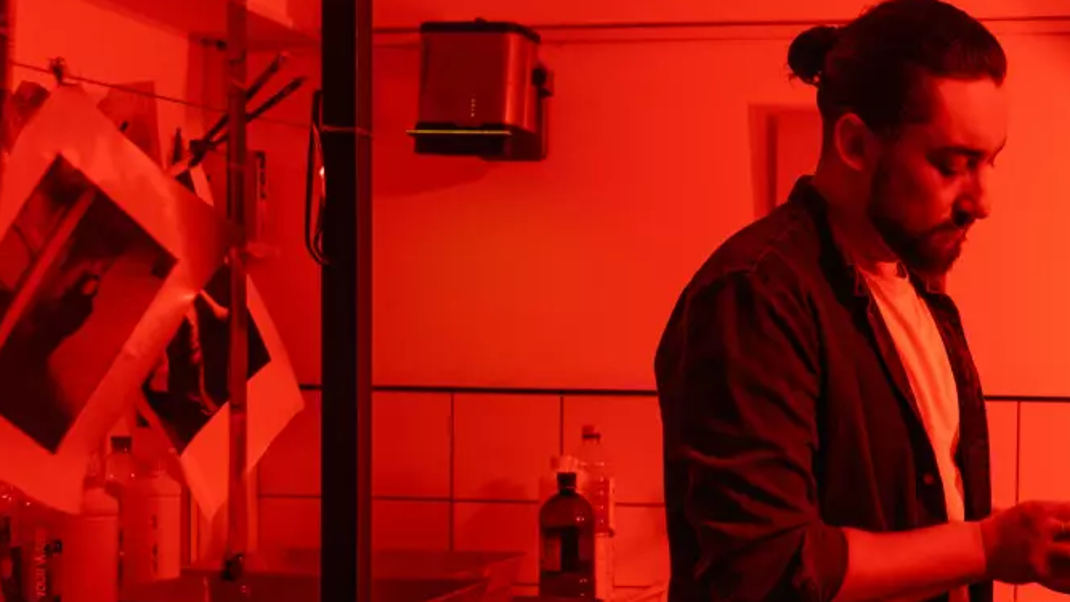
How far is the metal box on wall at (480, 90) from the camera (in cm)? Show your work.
Opposite edges: (418, 90), (551, 90)
Physical size ≈ 22.8 cm
Size in the image = 551 − 418 = 133 px
Focal length ≈ 1520 px
Depth = focal length × physical size ÷ size in the image = 1520 × 22.8 ÷ 133 = 260.6 cm
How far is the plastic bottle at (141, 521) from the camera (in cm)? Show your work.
Opposite edges: (138, 430), (158, 581)
Physical size ≈ 23.5 cm
Size in the image = √((158 − 138)² + (581 − 430)²) = 152 px
Depth = focal length × physical size ÷ size in the image = 1520 × 23.5 ÷ 152 = 235.0 cm
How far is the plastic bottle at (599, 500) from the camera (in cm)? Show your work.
Opposite edges: (593, 426), (603, 599)
Physical size ≈ 29.8 cm
Size in the image = √((603 − 593)² + (599 − 426)²) = 173 px
Depth = focal length × physical size ÷ size in the image = 1520 × 29.8 ÷ 173 = 261.8 cm
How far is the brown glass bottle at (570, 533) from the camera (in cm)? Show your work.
Opposite edges: (567, 470), (566, 597)
Physical size ≈ 21.3 cm
Size in the image = √((567 − 566)² + (597 − 470)²) = 127 px
Depth = focal length × physical size ÷ size in the image = 1520 × 21.3 ÷ 127 = 254.9 cm
